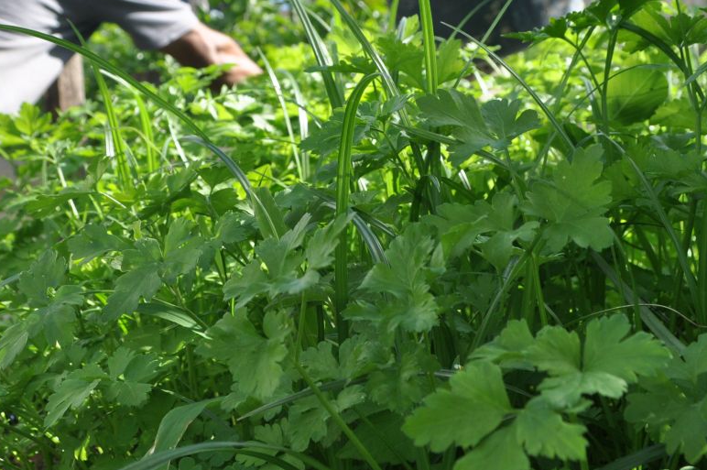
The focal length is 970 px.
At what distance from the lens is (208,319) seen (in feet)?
2.61

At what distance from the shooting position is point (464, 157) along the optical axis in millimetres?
635

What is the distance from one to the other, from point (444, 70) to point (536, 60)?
989 mm

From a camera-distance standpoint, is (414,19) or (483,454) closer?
(483,454)

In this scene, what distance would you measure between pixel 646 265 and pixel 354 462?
1.20 feet

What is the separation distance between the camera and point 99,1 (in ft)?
8.59

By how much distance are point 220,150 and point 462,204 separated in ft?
0.69

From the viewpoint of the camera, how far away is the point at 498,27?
9.44 feet

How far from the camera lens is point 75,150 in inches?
48.9

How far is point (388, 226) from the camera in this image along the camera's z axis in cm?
73

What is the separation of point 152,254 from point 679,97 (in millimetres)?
507

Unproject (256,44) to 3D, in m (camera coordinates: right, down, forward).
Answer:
(-0.42, -0.83, 4.15)

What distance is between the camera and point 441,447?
0.47 m

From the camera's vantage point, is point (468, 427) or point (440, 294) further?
point (440, 294)

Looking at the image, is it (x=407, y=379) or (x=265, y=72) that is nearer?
(x=407, y=379)

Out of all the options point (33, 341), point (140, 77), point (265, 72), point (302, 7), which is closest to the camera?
point (33, 341)

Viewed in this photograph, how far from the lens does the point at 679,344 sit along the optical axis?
585 mm

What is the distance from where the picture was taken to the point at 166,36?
2.70 m

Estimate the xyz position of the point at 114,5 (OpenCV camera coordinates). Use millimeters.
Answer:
(-674, -646, 2648)

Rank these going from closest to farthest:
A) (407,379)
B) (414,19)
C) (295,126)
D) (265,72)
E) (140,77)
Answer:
(407,379) < (414,19) < (295,126) < (265,72) < (140,77)

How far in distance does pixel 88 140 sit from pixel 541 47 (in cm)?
80

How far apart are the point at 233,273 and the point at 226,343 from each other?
0.52ft

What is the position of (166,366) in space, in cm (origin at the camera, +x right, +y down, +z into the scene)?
(-14, 9, 71)
